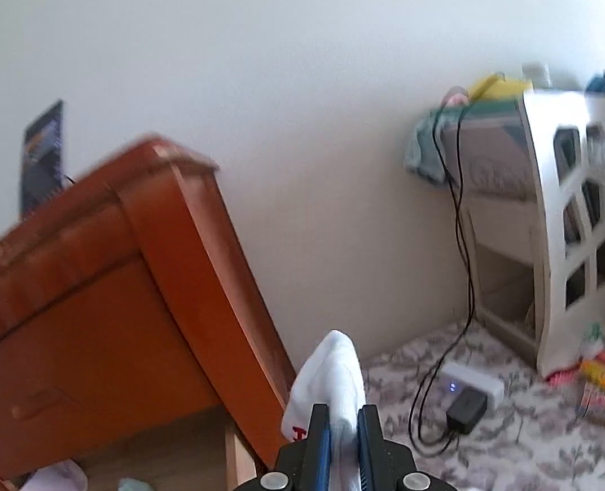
the camera and pixel 388,133 more than 27 cm apart? Answer yes or no.
Yes.
From where the camera stands, is pixel 471,247 or pixel 78,293 closer?
pixel 78,293
How far away does pixel 154,197 sit from the point where this was shot? (in centimetres) Just the number.
23.0
camera to pixel 451,427 distance pls
(in centimetres) Just the number.
43.8
Which is the far one, pixel 126,158 or pixel 491,368?
pixel 491,368
how far is it pixel 154,197 to pixel 388,133
(in centimetres) Just the number.
51.4
how far is it pixel 491,368 to pixel 126,158
(in centimetres) Just the number.
62.7
Work out how far pixel 78,293 is from pixel 471,247. (in centimetres) Just the number.
67.2
